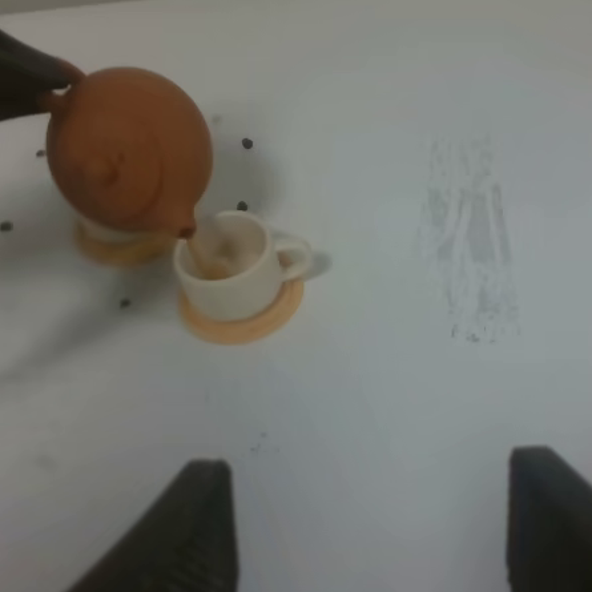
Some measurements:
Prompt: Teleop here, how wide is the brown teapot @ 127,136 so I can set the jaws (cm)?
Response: 7.6 cm

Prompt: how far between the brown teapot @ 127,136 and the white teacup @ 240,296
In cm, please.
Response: 11.0 cm

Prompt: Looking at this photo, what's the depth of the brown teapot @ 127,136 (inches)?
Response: 14.2 in

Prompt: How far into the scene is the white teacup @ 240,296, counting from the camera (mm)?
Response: 431 mm

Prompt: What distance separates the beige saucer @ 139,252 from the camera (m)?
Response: 0.498 m

